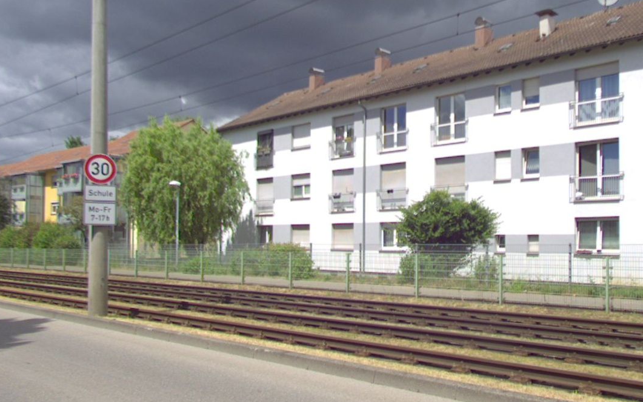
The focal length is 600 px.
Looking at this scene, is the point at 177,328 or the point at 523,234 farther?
the point at 523,234

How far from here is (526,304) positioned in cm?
1315

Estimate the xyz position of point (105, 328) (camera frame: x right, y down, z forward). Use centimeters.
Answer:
(-350, 204, 1024)

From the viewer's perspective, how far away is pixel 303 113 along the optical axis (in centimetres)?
3358

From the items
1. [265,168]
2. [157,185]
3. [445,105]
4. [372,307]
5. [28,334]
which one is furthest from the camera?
[265,168]

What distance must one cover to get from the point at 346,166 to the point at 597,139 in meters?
13.4

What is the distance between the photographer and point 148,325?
11983 mm

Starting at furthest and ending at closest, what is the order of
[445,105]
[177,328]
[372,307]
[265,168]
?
[265,168]
[445,105]
[372,307]
[177,328]

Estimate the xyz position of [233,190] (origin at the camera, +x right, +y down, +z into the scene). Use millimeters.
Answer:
(-4693, -533, 33549)

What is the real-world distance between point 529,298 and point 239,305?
290 inches

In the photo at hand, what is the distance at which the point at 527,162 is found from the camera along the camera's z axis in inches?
940

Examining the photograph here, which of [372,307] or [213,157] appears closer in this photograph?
[372,307]

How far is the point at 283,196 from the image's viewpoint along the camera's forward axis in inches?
1386

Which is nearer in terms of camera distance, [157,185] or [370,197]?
[370,197]

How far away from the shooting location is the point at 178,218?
1289 inches

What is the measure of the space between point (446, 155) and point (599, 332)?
1667cm

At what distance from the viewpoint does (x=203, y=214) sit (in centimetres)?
3328

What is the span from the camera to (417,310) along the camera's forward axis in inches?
532

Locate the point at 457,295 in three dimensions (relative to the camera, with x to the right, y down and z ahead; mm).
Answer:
(3724, 2500, 16111)

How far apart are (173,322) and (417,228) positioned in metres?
11.3

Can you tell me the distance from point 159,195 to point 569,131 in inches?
851

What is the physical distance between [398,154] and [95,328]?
65.6 ft

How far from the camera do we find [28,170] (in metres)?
70.0
